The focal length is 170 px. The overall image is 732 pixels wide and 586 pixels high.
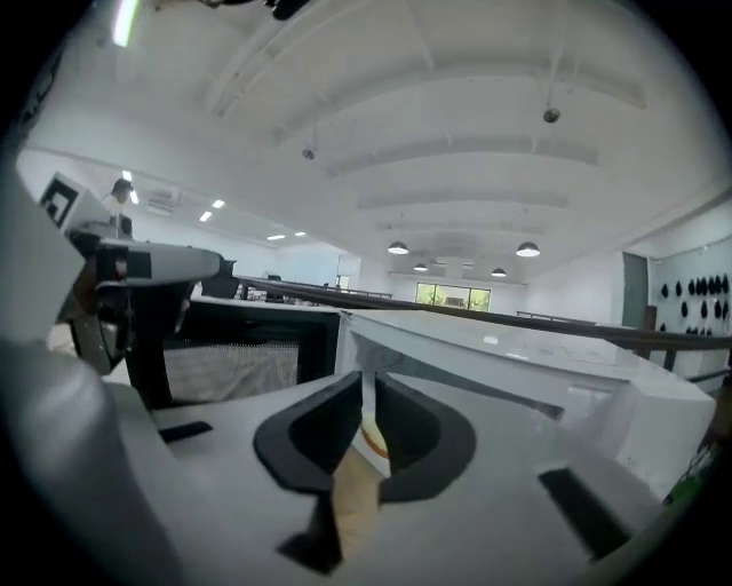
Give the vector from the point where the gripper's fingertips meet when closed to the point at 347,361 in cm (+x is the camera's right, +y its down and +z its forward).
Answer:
(-2.7, 7.4, 18.2)

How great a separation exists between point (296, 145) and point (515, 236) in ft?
20.147

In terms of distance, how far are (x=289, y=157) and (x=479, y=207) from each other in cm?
452.8

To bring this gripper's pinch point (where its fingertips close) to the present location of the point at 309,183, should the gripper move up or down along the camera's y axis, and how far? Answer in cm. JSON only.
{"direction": "up", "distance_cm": 256.1}

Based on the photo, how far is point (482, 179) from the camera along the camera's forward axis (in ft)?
9.270

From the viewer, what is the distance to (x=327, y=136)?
2477mm

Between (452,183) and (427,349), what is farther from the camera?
(452,183)

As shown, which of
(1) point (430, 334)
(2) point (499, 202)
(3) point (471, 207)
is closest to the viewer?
(1) point (430, 334)

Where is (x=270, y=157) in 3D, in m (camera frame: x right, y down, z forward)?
(-1.940, -2.650, 2.720)

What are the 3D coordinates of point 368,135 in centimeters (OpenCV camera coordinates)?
(3.9, -266.8, 242.9)

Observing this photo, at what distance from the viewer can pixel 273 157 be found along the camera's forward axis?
275.6 centimetres

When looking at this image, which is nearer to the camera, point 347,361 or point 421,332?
point 421,332

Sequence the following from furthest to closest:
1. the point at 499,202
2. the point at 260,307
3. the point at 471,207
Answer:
the point at 471,207, the point at 499,202, the point at 260,307

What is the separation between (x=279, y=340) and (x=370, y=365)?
206mm

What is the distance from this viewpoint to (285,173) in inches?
123.83

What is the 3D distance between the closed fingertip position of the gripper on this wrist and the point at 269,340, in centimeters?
19.3

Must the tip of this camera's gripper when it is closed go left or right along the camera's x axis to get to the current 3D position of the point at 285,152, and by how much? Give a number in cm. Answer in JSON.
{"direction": "left", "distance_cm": 160.7}

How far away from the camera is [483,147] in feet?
6.871

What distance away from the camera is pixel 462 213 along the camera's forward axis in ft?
13.396

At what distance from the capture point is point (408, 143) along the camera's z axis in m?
2.501

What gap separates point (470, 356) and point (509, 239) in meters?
6.343

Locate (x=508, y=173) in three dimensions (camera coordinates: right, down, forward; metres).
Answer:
(2.746, -2.232, 2.402)

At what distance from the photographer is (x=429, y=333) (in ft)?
0.576

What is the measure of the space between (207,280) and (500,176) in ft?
15.907

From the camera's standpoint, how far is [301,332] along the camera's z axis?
25.5 centimetres

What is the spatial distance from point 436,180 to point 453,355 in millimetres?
4233

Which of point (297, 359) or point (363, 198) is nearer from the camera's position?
point (297, 359)
